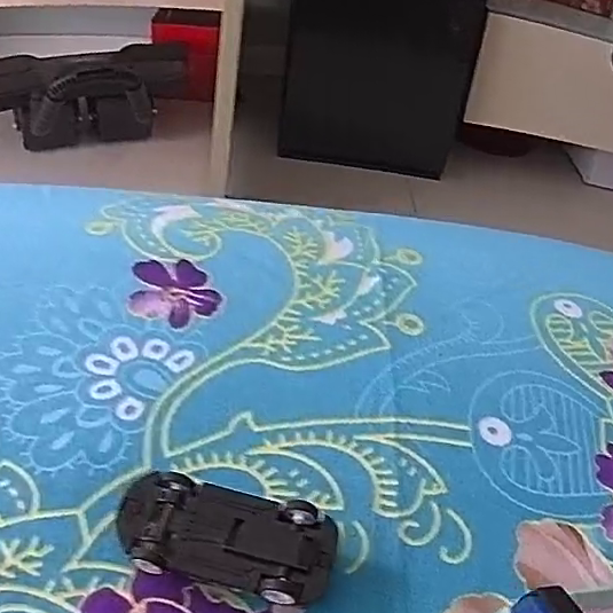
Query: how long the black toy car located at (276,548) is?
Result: 7.3 cm.
